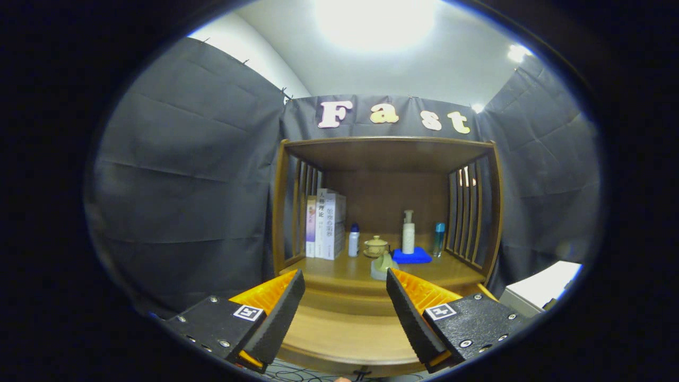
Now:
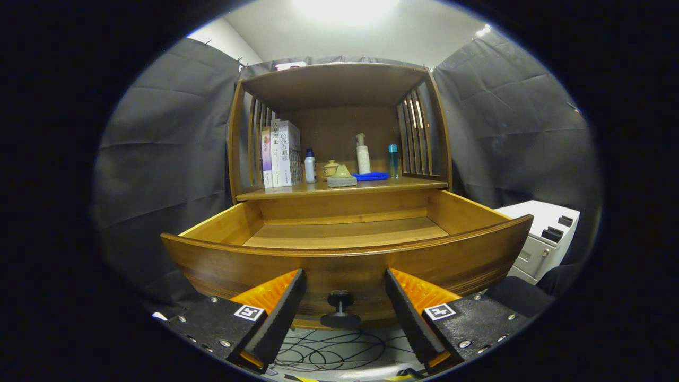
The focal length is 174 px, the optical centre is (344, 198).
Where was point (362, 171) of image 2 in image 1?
[405, 249]
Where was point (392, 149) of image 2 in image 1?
[439, 229]
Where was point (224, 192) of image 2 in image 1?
[263, 237]
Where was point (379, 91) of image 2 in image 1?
[433, 162]
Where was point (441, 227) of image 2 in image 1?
hidden
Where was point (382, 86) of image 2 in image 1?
[439, 158]
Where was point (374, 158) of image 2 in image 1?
[420, 232]
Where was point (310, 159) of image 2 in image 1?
[354, 235]
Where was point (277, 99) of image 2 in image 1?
[324, 162]
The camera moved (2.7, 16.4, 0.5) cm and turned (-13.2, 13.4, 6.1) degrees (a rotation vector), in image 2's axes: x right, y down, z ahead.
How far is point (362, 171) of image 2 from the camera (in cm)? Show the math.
Match in image 1: (405, 249)
Lens distortion: too large to triangulate
Depth by eye: about 63.6 cm
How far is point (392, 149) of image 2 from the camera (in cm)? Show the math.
Match in image 1: (439, 229)
Lens distortion: too large to triangulate
Depth by eye: about 61.3 cm
